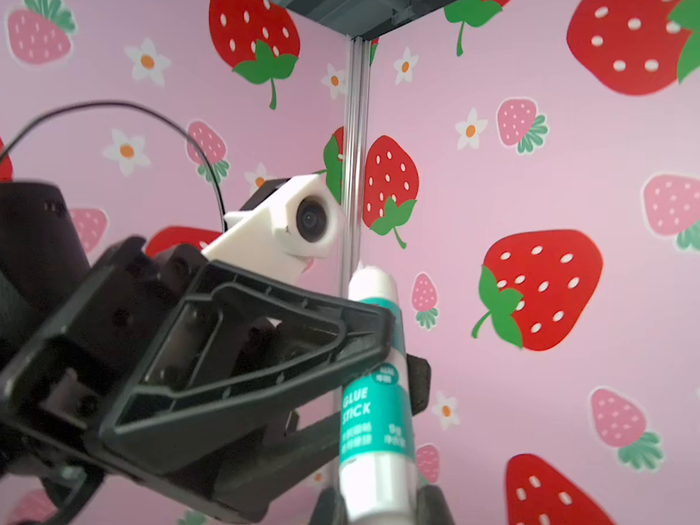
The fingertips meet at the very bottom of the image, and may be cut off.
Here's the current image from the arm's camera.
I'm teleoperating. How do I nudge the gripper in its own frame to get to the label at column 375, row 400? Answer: 0.2 cm left, then 1.7 cm up, then 1.8 cm forward
